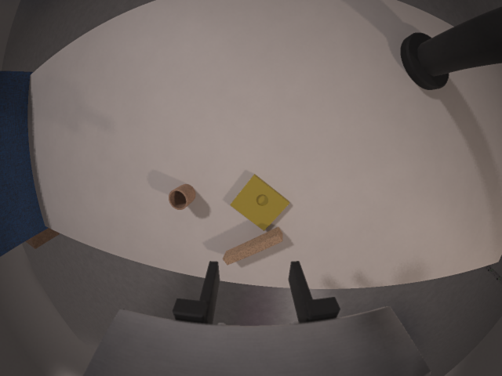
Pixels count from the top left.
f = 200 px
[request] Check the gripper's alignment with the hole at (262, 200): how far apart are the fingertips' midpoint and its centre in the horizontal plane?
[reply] 0.9 cm
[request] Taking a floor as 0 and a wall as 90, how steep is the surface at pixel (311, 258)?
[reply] 0 degrees
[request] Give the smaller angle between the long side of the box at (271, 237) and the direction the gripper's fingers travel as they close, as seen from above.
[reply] 33 degrees
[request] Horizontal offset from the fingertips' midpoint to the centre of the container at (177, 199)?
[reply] 12.3 cm
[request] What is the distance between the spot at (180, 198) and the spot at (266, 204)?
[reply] 13.1 cm
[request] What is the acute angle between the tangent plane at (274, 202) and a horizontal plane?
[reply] 0 degrees
